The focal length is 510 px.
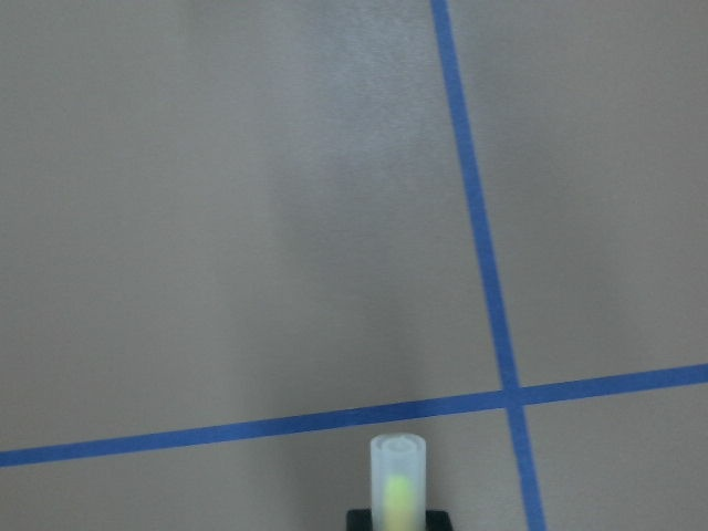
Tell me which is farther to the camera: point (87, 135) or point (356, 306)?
point (87, 135)

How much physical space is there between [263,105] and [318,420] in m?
0.201

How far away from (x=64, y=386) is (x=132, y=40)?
23.7 cm

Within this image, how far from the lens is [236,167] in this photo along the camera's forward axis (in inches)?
12.95

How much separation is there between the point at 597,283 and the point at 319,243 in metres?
0.164

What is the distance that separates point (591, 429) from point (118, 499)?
288mm

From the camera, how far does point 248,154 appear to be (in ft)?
1.078

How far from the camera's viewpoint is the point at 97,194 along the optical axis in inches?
13.47

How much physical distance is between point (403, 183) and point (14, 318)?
275 mm

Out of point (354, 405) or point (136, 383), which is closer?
point (354, 405)

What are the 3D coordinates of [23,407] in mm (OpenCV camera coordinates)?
(-219, 95, 336)

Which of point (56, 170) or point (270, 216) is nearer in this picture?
point (270, 216)

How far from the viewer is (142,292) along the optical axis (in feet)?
1.086

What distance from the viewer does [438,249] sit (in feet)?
0.999

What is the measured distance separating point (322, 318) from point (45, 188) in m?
0.213

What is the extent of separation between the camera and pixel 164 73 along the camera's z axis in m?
0.343

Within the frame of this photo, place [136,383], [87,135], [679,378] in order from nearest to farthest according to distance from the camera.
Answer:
[679,378] < [136,383] < [87,135]

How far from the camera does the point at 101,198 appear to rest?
0.341m

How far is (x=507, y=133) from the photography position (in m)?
0.304

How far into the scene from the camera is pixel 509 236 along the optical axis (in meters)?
0.299

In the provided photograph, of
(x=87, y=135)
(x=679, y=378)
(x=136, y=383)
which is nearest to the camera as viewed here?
(x=679, y=378)

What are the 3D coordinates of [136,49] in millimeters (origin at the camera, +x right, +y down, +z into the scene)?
(-148, -146, 347)

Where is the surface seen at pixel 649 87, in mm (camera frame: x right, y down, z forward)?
(171, -102, 294)
